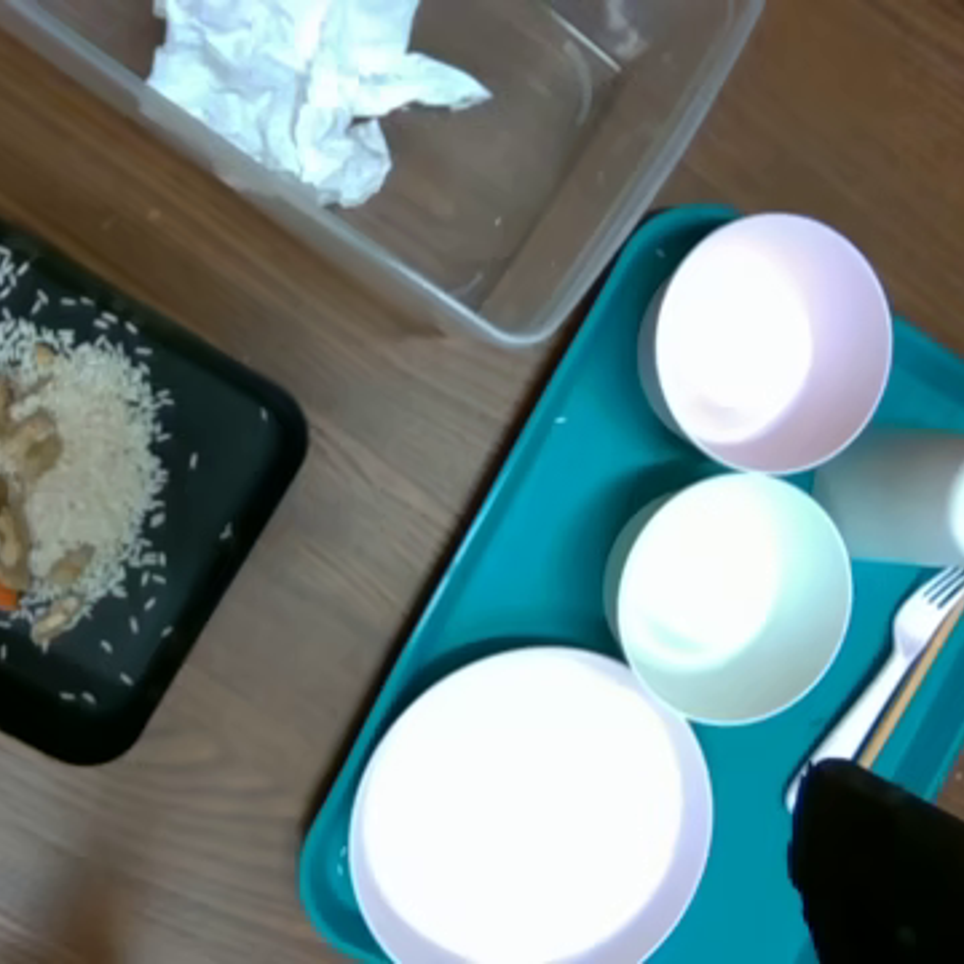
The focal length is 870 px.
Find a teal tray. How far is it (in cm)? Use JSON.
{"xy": [598, 459], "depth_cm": 44.1}
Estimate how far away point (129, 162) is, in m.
0.395
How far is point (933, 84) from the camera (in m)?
0.458
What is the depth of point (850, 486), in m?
0.436
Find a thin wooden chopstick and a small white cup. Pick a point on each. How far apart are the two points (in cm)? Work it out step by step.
Thin wooden chopstick: at (949, 627), depth ≈ 47.7 cm
Small white cup: at (764, 352), depth ≈ 43.8 cm
Difference across the image ≈ 19.0 cm
Depth difference = 47.7 − 43.8 = 3.9 cm
Total distance = √(difference across the image² + depth difference²) = √(19.0² + 3.9²) = 19.4 cm
